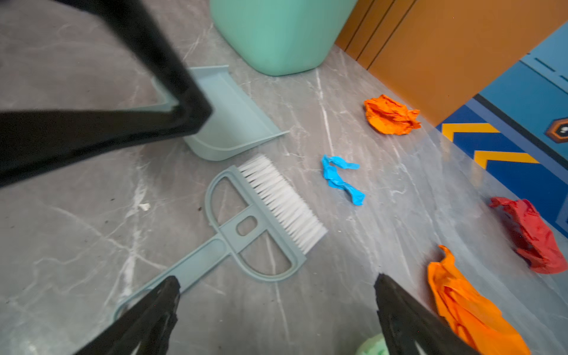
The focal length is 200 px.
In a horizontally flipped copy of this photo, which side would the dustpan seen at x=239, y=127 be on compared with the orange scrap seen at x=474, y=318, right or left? right
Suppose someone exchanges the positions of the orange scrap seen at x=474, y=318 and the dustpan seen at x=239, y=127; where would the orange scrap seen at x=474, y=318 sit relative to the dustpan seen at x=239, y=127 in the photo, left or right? left
